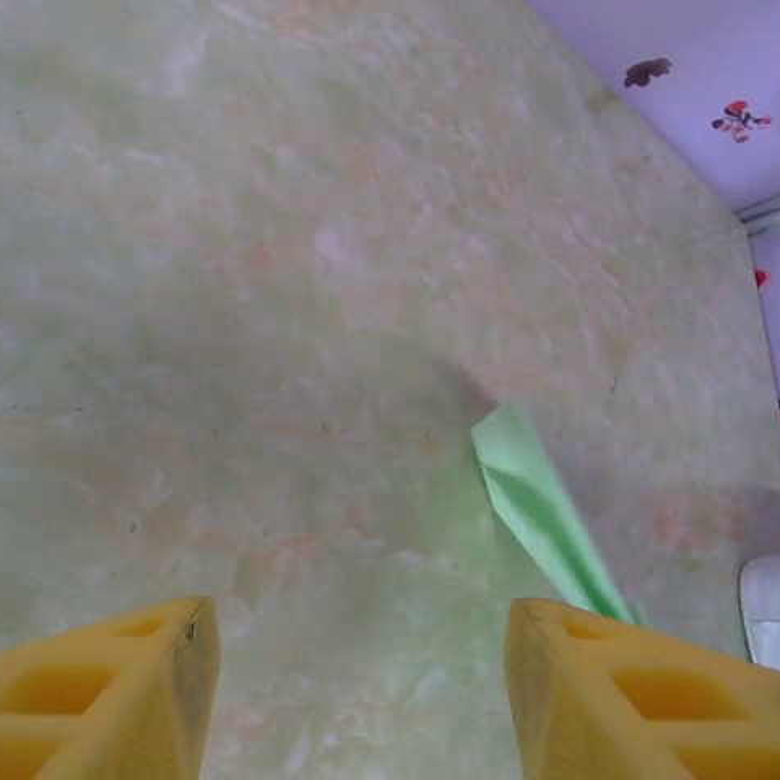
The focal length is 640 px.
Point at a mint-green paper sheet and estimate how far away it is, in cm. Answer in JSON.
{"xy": [533, 502], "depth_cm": 33.6}
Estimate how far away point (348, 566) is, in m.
0.267
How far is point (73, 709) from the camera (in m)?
0.073
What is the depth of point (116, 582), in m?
0.206
